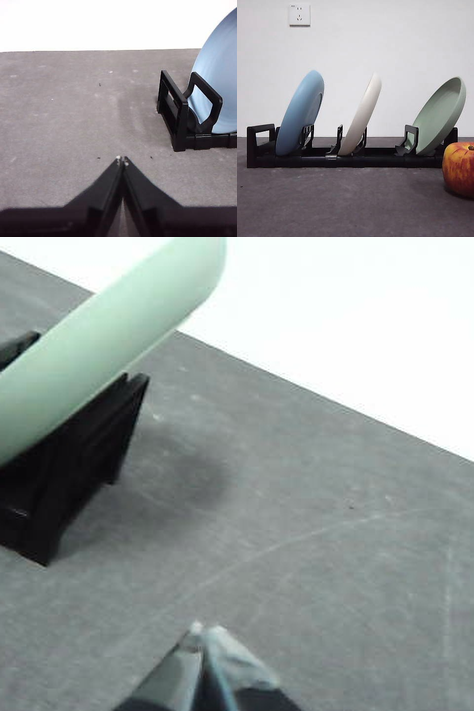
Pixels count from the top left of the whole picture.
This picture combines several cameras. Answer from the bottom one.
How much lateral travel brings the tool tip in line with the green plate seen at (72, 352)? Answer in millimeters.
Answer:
52 left
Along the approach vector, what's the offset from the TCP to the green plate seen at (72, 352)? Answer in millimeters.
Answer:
126
